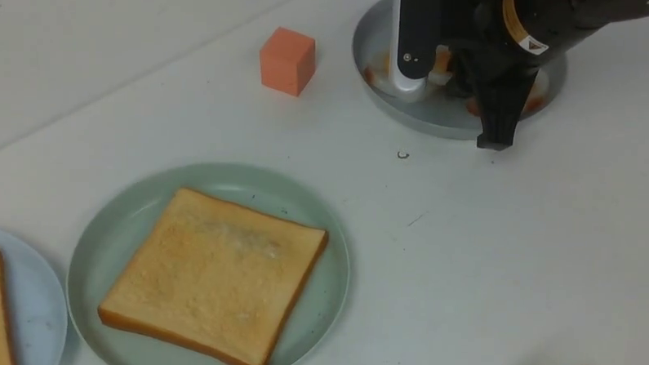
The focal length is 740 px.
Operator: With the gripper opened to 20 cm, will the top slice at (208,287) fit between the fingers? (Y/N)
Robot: Y
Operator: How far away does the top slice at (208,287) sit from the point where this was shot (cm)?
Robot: 48.8
